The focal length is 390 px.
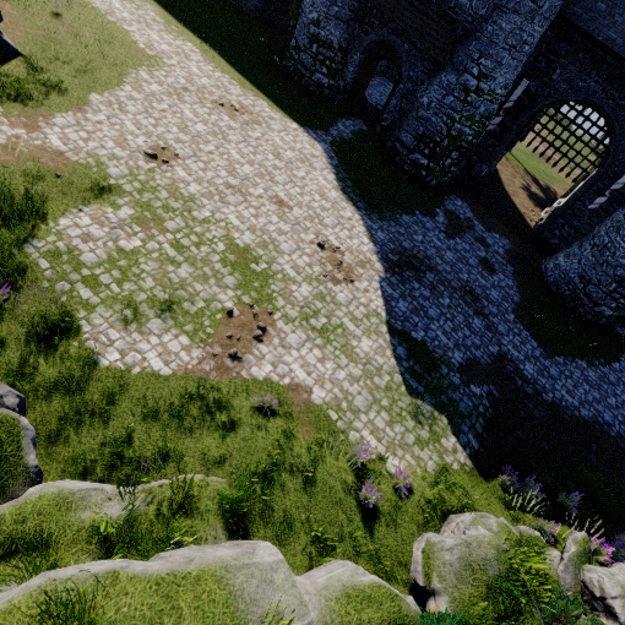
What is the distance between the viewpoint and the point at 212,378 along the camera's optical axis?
10.4 m

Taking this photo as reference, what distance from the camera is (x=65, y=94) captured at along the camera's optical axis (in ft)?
48.6

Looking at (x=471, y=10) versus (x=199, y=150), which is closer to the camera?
(x=199, y=150)

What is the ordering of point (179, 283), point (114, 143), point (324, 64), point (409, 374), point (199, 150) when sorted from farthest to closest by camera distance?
point (324, 64) > point (199, 150) > point (114, 143) > point (409, 374) > point (179, 283)

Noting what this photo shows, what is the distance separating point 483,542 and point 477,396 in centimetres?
632

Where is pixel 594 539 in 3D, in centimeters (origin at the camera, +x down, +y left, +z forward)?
(672, -835, 1115)

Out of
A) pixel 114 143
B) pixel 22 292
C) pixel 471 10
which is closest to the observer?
pixel 22 292

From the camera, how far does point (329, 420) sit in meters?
10.9

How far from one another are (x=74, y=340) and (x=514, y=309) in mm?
17400

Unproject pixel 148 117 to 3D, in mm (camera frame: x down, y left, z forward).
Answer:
(-7654, 6398, 15821)

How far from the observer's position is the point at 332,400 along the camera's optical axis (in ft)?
37.2

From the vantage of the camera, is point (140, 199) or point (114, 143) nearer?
point (140, 199)

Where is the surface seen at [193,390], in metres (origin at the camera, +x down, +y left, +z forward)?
(2.00, 3.03, 10.04)

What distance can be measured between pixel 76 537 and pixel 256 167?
552 inches

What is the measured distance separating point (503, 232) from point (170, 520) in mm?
21868

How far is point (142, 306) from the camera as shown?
10.9 metres

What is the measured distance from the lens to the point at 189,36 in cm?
2101

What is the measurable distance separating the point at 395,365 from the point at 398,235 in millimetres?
7334

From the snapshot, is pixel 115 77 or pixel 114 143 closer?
pixel 114 143

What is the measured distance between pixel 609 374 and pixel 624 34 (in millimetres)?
15087

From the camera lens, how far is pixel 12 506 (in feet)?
21.0

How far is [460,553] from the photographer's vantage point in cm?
785

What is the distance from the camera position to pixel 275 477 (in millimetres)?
9056
